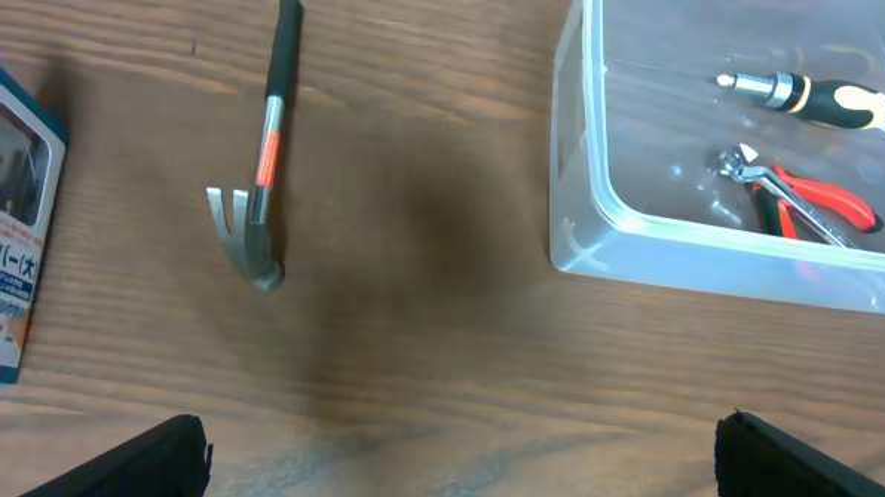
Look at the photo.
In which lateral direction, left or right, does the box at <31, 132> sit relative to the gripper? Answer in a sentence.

The box at <31, 132> lies to the gripper's left.

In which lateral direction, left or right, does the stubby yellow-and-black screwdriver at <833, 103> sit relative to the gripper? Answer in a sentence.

The stubby yellow-and-black screwdriver at <833, 103> lies to the gripper's right.

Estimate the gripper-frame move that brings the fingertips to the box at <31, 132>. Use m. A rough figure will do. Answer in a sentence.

The TCP reaches the box at <31, 132> after a tool-frame translation of 0.21 m left, 0.03 m up and 0.16 m forward.

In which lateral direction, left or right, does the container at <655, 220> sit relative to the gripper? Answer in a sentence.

The container at <655, 220> lies to the gripper's right.

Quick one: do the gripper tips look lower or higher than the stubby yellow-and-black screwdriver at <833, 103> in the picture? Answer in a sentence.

In the picture, the gripper tips appear lower than the stubby yellow-and-black screwdriver at <833, 103>.

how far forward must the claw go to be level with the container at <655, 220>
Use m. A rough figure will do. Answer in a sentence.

The fingertips would draw even with the container at <655, 220> after a forward move of 0.11 m.

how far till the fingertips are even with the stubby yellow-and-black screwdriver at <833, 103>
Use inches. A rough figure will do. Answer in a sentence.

The along-axis distance from the fingertips to the stubby yellow-and-black screwdriver at <833, 103> works out to 11 in.

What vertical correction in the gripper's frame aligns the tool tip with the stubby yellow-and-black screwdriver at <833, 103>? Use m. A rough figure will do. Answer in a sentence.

The up/down move of the end effector in its own frame that lines it up with the stubby yellow-and-black screwdriver at <833, 103> is 0.03 m up.

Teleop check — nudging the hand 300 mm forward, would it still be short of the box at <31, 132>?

No.

